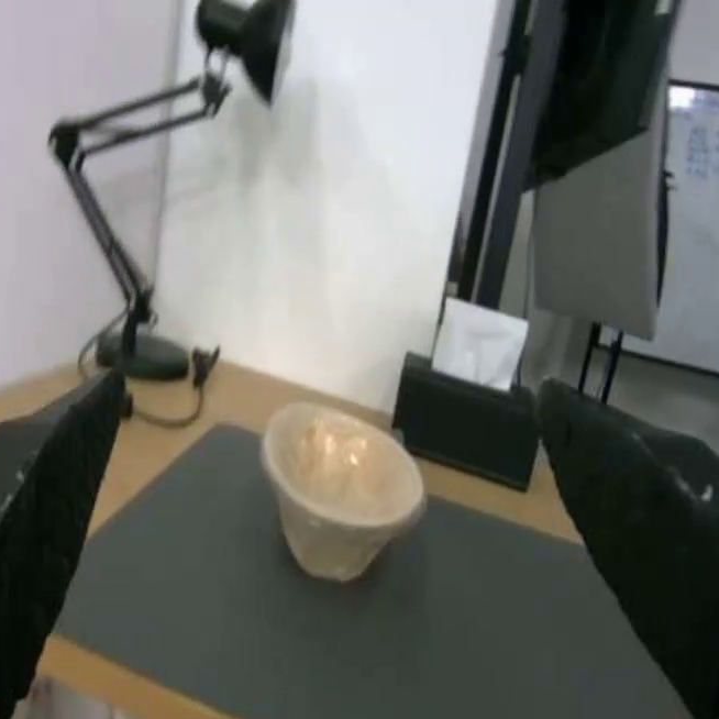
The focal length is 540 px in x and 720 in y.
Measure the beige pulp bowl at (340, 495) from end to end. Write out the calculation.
Physical size ≈ 14.8 cm
Opposite edges: (270, 420), (386, 544)
Size in pixels = √((386 - 270)² + (544 - 420)²) = 170 px
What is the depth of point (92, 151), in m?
0.823
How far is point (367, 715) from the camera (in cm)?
35.4
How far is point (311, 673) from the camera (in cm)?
37.7
